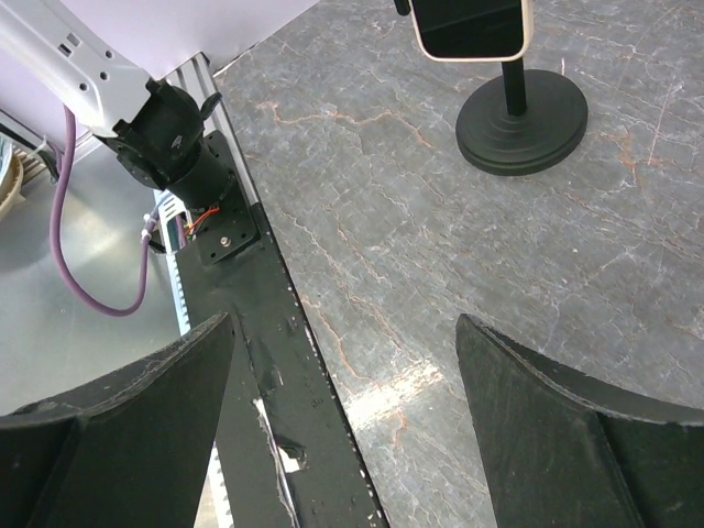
remaining stroke from fingertips to the phone stand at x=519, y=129 ... 250 mm.
lateral correction for the phone stand ... Right by 152 mm.
